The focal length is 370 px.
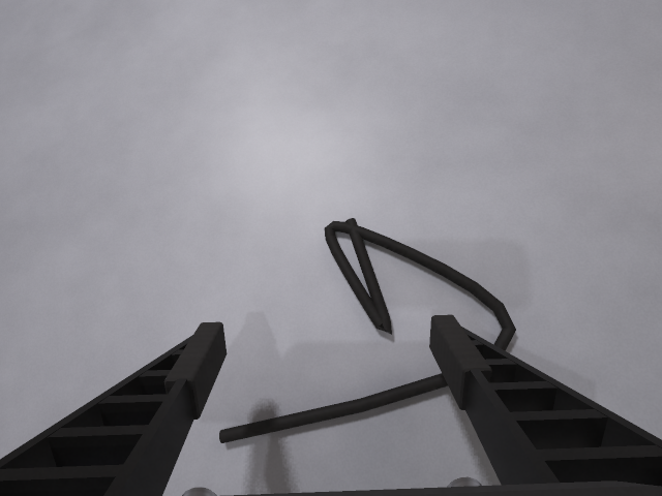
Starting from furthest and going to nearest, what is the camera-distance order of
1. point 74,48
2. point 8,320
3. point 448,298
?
point 74,48
point 8,320
point 448,298

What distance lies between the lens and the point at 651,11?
17.3 cm

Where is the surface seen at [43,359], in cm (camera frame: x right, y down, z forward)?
(-12.4, 4.8, 16.1)

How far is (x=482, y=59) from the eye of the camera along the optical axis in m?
0.179

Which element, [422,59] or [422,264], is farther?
[422,59]

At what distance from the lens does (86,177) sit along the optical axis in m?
0.193

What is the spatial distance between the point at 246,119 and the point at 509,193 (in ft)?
0.425

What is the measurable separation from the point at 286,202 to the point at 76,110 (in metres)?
0.144

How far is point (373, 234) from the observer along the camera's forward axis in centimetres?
15.2

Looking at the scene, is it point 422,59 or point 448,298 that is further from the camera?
point 422,59

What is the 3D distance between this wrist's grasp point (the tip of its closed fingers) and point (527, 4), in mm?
192

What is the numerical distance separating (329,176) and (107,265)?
11.1cm

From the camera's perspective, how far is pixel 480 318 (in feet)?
0.453

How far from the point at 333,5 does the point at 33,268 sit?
0.207 metres

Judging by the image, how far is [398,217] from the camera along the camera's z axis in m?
0.157

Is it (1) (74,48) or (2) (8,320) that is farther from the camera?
(1) (74,48)

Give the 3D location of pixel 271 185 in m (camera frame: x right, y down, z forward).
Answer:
(-0.028, -0.029, 0.173)

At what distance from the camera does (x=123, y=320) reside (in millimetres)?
161

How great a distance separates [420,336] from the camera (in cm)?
13.9

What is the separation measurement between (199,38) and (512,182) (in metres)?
0.190

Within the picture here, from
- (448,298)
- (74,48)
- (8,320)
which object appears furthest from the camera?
(74,48)

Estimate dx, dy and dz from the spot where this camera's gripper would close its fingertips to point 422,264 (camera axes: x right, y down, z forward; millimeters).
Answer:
(37, -23, 23)

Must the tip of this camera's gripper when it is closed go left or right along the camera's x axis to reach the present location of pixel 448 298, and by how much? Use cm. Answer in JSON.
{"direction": "right", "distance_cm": 4.6}

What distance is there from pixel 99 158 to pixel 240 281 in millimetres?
110

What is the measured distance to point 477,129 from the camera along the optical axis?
166 mm

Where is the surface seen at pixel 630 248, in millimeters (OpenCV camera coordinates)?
(112, 0, 138)
